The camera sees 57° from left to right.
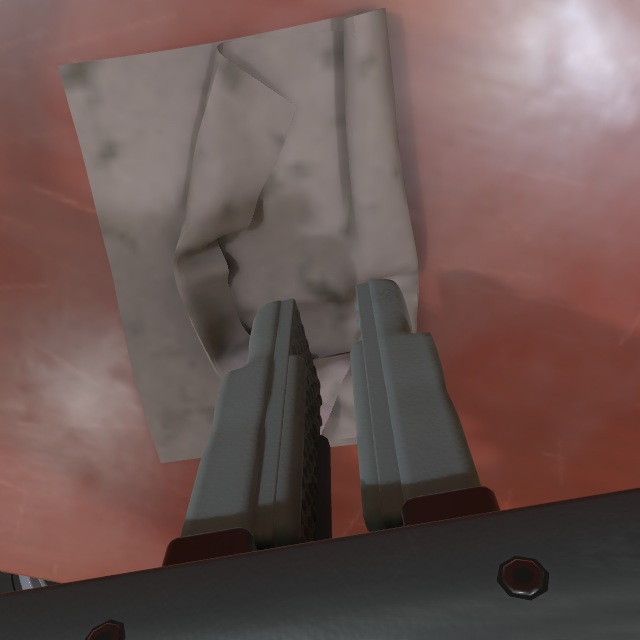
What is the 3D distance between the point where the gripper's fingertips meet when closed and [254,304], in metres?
0.04

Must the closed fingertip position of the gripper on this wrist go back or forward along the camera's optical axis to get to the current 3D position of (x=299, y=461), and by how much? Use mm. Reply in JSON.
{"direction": "back", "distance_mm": 56}

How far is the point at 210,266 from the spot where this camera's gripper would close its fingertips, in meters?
0.05

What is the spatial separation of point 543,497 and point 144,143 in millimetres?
184

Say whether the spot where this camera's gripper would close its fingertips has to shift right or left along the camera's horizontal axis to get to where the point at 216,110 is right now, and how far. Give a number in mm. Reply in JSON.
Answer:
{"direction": "left", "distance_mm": 31}

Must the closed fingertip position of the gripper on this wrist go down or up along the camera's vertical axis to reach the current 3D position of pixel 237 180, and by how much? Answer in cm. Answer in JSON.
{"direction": "up", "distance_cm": 4.3}

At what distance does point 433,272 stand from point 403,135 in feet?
0.14

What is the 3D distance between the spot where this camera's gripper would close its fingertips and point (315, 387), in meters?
0.01

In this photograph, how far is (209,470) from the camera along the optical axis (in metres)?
0.10

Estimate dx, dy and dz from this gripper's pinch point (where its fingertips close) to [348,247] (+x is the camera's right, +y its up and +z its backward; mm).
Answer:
(4, 25, -17)

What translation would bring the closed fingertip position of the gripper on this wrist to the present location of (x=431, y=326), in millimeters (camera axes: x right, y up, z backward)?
(31, 2, -37)

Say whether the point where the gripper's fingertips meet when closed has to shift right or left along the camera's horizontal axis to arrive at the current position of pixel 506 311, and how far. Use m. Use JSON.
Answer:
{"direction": "right", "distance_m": 0.055}

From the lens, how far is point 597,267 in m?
0.18

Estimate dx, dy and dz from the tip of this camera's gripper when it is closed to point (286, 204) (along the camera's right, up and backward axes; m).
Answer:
(-0.014, 0.038, -0.019)

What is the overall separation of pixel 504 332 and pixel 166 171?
115mm

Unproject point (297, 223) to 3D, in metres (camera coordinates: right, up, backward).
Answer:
(-0.007, 0.028, -0.175)

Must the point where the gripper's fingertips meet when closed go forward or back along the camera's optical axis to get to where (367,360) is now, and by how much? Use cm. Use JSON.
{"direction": "back", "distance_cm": 3.9}

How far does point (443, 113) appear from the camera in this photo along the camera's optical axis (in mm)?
161

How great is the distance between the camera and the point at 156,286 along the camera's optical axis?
0.19m

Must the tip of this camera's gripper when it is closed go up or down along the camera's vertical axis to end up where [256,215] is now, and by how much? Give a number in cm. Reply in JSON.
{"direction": "up", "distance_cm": 3.5}
